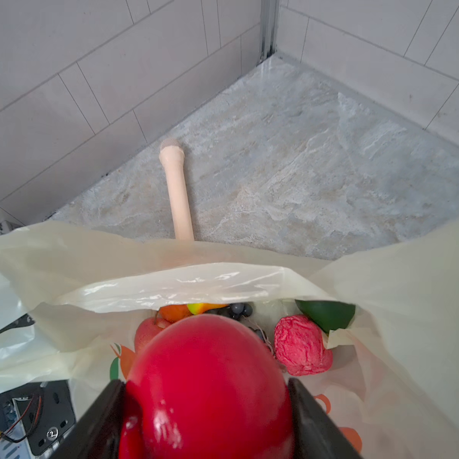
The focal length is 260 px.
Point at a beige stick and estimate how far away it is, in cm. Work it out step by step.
Position in the image: (171, 152)
Edges: (169, 138), (181, 239)
Span in pixels = √((181 - 169)² + (239 - 138)²) = 102 px
Physical span ≈ 19.2 cm
Depth = focal length × physical span / span in pixels = 260 × 19.2 / 102 = 48.9 cm
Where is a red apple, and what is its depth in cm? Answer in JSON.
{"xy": [207, 402], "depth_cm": 6.3}
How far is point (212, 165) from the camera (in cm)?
51.5
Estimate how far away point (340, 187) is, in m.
0.446
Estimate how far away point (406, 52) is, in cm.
42.6
